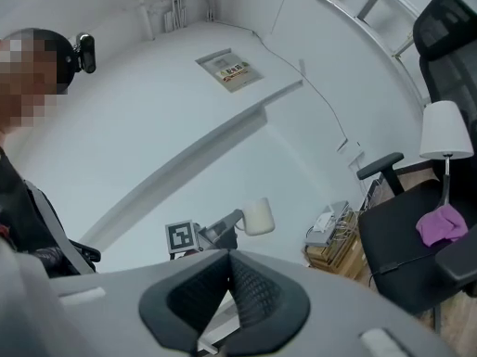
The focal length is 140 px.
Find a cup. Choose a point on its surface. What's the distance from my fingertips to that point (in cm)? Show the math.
Where the fingertips would meet: pixel (221, 247), depth ≈ 10.7 cm
Cup: pixel (257, 214), depth ≈ 34.9 cm
Forward = object depth - fingertip depth = 34.9 - 10.7 = 24.2 cm
Right of the fingertips ≈ 7.7 cm
Down from the fingertips ≈ 3.1 cm
Total distance = sqrt(forward^2 + right^2 + down^2) = sqrt(24.2^2 + 7.7^2 + 3.1^2) = 25.6 cm
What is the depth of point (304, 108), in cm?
120.0
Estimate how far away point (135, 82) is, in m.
0.979
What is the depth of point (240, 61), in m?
1.183
